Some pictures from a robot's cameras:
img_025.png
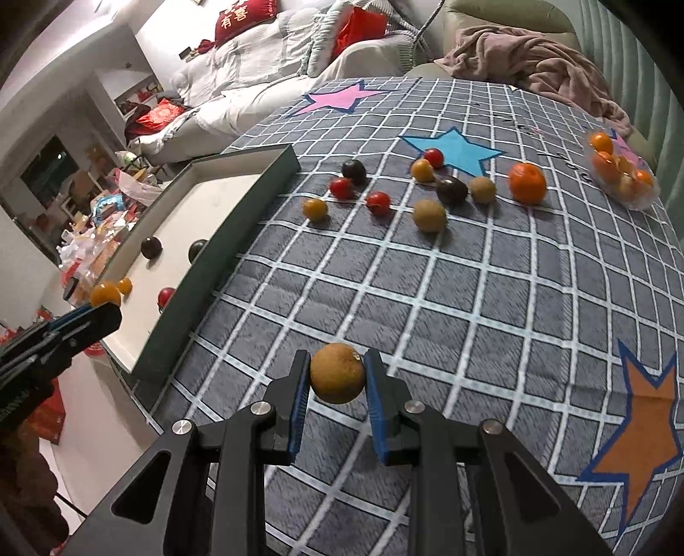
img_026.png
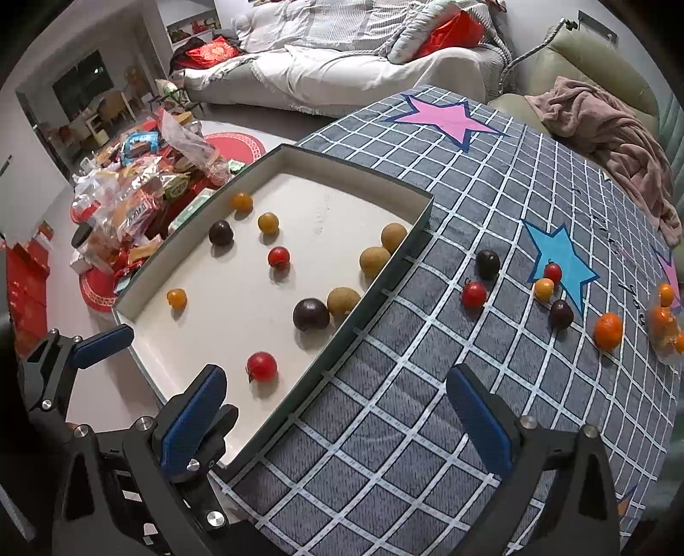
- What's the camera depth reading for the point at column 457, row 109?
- 0.399 m.
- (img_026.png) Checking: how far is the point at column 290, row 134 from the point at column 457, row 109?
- 1.245 m.
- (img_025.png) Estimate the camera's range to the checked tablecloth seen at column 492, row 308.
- 0.150 m.
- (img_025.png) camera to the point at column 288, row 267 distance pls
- 0.210 m.
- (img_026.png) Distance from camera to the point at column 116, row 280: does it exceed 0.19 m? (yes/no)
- Yes.
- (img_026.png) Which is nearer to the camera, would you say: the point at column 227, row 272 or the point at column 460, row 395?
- The point at column 460, row 395.
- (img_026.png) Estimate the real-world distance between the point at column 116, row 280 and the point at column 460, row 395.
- 0.669 m.
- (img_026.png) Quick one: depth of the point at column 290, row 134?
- 1.371 m.
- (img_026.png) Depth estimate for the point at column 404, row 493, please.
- 0.147 m.
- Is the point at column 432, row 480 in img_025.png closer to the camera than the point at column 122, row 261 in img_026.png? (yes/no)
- Yes.
